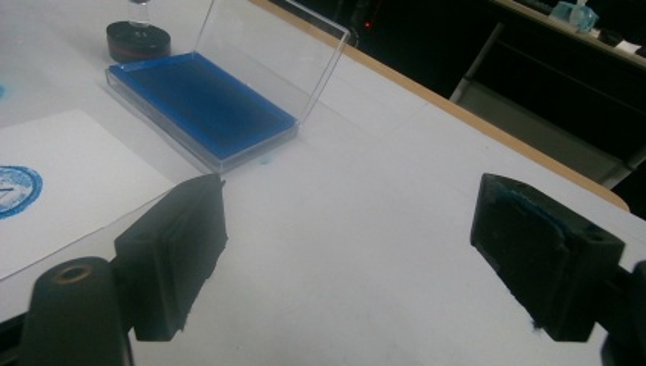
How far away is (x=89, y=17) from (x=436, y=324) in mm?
429

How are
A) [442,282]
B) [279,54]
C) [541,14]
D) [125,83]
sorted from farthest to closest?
[541,14]
[279,54]
[125,83]
[442,282]

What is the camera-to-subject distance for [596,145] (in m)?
1.435

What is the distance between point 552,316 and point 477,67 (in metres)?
1.735

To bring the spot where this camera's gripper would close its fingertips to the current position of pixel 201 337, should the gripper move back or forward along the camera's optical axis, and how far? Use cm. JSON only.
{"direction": "forward", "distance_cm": 4.3}

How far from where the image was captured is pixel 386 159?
0.309 metres

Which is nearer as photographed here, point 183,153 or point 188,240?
point 188,240

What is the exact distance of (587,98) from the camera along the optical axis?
1.386 m

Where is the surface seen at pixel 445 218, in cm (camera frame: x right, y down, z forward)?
(10.1, 2.8, 26.9)

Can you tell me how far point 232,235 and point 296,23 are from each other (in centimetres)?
18.3

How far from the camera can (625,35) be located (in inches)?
47.97

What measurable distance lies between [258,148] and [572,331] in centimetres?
21.7

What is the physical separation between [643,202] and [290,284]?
1.927 metres

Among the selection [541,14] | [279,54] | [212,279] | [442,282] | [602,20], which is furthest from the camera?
[602,20]

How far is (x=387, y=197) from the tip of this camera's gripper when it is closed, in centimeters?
16.3

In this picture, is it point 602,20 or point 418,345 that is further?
point 602,20

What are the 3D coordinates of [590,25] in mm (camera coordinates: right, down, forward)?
(840, -496, 1026)

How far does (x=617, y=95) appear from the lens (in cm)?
132.4

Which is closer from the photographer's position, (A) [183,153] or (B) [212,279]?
(B) [212,279]

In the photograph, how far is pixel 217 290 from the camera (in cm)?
17.4

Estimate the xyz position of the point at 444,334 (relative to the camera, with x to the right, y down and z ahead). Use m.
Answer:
(0.072, 0.088, 0.192)

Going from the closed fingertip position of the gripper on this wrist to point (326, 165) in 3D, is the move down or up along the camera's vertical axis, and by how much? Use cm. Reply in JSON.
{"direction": "up", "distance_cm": 2.4}

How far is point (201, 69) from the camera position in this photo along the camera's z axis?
302 mm

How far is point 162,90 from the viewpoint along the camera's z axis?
0.262m

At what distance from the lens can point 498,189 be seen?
8.8cm

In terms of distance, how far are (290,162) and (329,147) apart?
4.8 cm

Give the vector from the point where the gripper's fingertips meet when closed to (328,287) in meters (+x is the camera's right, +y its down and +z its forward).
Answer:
(-0.005, 0.052, 0.081)
